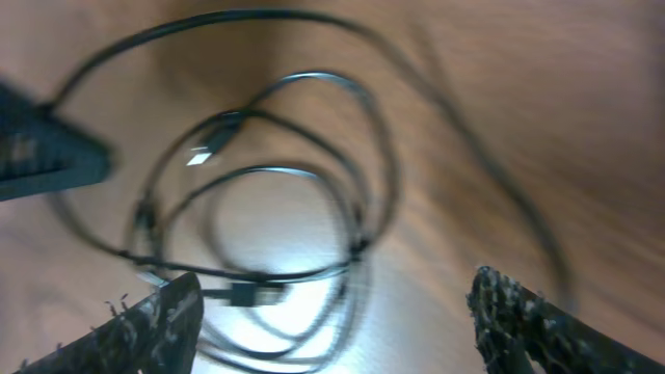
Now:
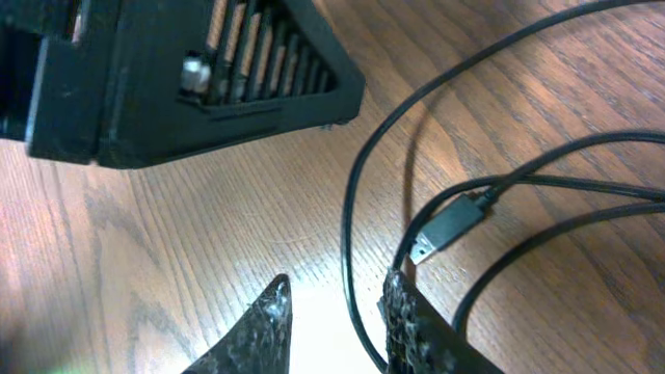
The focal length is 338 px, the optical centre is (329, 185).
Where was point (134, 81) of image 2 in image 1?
moved
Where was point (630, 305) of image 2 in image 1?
[321, 176]
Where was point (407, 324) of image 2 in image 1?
on the gripper
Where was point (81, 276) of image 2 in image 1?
out of view
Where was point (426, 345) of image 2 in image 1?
on the gripper
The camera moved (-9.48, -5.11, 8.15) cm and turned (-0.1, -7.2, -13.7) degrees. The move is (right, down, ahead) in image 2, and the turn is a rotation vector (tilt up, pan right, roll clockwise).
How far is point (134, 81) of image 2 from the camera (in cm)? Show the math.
In image 1: it moved, so can't triangulate
Estimated depth ≈ 6.3 cm
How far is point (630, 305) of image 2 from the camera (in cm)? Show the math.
In image 1: (321, 176)
Lens distortion: small
Corrected for the turn = (321, 176) rotated by (0.1, 7.2, 13.7) degrees = (366, 179)
Parallax in x = 366 − 630 = -264 px
Pixels from centre = 366 − 329 = 37 px
Depth = (focal length × move right − pixels from centre × move ahead) / parallax = (338 × (-9.48) − 37 × 8.15) / (-264) = (-3204.24 − 301.55) / (-264) = -3505.79 / (-264) = 13.3 cm
